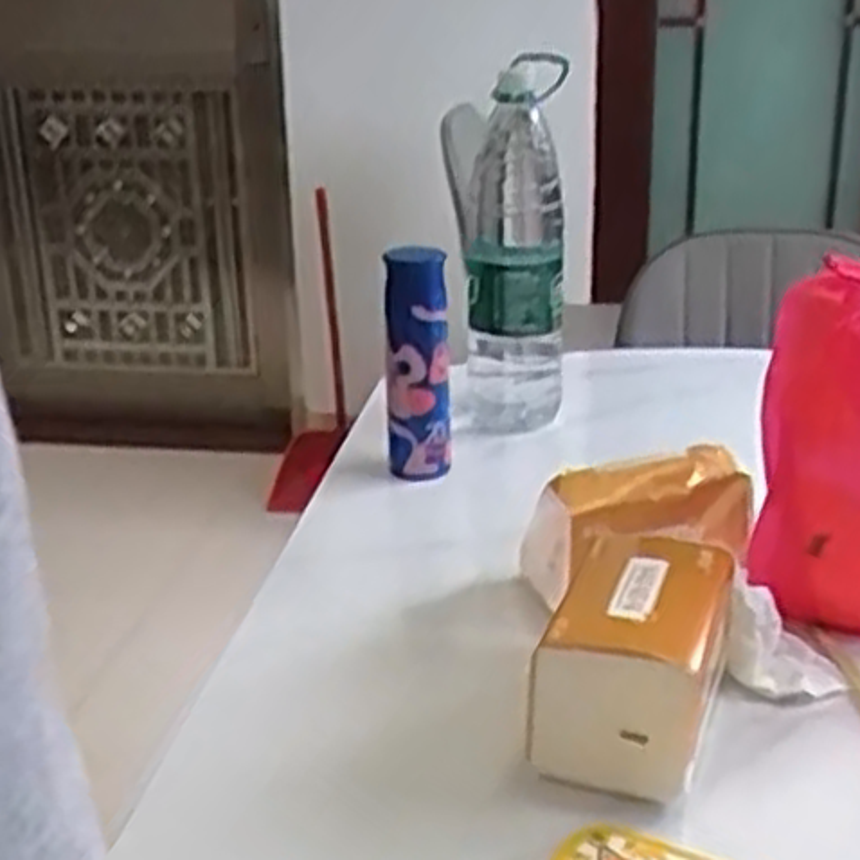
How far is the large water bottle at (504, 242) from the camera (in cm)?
114.4
